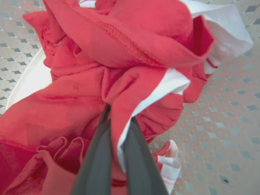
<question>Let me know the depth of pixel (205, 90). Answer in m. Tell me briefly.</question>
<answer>The distance from the camera to pixel (205, 90) is 0.156 metres.</answer>
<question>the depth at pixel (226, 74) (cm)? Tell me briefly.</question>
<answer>The camera is separated from pixel (226, 74) by 13.8 centimetres.</answer>
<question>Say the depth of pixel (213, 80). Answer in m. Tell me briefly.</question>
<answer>The distance between the lens and pixel (213, 80) is 0.151 metres.</answer>
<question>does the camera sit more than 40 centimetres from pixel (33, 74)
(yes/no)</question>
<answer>no</answer>
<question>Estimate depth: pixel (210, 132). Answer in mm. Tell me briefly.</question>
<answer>In camera coordinates, pixel (210, 132) has a depth of 134 millimetres.</answer>
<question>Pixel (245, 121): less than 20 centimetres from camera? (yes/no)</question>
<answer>yes</answer>
